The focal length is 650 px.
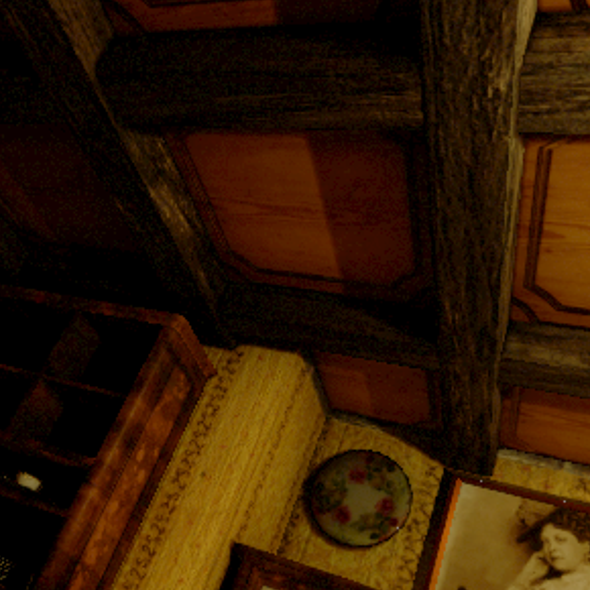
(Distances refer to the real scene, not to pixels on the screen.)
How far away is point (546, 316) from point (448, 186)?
0.60 meters

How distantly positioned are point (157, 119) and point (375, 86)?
0.50 metres

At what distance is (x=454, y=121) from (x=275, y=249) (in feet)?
2.55

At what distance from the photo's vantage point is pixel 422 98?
1.21 metres

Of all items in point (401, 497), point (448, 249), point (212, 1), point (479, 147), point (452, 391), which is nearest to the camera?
point (479, 147)

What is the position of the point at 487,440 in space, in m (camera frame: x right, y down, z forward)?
(0.61, 0.48, 2.12)

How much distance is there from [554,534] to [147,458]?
4.44ft

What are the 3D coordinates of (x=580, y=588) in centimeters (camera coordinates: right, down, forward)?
(88, 93, 204)

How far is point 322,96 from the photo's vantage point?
128 centimetres

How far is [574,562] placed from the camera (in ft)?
6.87

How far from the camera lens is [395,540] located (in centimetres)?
225

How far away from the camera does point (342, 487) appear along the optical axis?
240 centimetres

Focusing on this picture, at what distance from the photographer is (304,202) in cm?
170

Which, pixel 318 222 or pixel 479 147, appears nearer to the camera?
pixel 479 147

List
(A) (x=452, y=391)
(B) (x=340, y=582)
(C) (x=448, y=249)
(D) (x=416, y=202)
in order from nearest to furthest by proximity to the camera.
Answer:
1. (C) (x=448, y=249)
2. (D) (x=416, y=202)
3. (B) (x=340, y=582)
4. (A) (x=452, y=391)

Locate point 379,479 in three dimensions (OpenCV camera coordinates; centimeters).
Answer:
(31, 69, 239)

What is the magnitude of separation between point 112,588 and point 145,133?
1257mm

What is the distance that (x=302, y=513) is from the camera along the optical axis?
7.79ft

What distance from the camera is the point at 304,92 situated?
4.21 feet

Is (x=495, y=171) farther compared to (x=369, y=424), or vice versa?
(x=369, y=424)

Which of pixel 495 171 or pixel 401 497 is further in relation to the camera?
pixel 401 497

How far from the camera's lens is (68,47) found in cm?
137

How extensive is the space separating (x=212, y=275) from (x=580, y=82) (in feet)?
3.83
